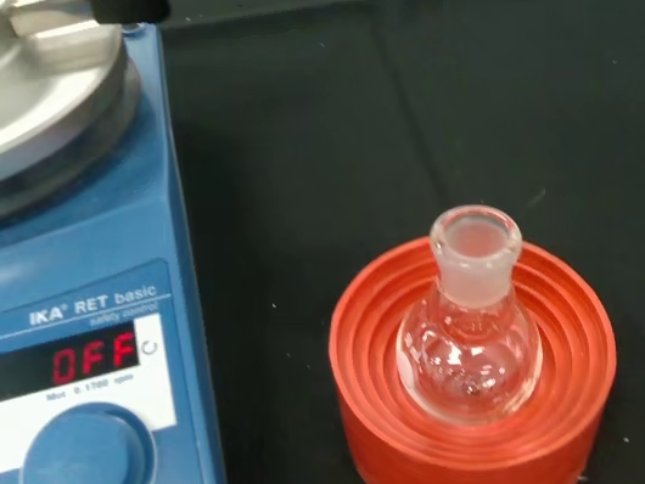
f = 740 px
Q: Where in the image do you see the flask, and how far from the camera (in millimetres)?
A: (474,331), 230 millimeters
